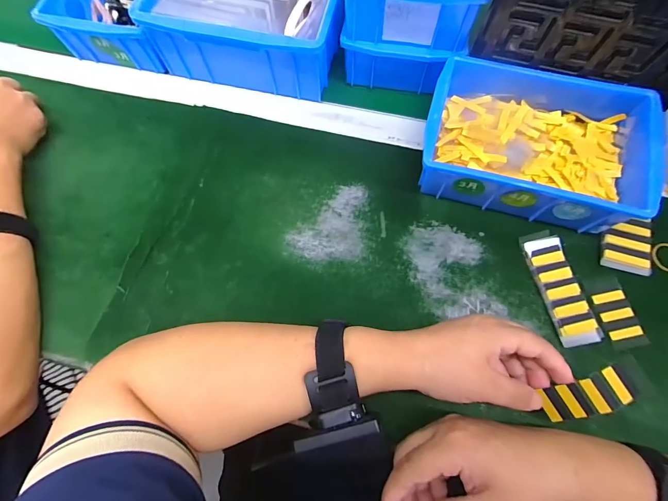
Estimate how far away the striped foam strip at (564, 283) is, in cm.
32.2
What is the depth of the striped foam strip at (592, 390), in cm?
25.5
